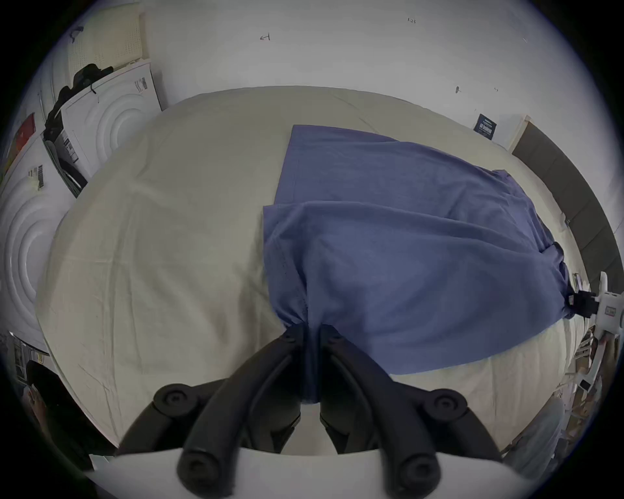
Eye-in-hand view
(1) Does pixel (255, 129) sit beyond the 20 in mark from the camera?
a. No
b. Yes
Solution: a.
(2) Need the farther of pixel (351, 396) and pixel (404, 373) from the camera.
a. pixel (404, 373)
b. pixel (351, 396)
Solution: a.
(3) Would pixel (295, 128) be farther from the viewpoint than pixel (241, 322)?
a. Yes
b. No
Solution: a.
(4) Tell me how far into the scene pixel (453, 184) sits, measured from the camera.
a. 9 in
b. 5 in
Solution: a.
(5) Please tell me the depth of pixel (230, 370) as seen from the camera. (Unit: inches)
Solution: 4 in
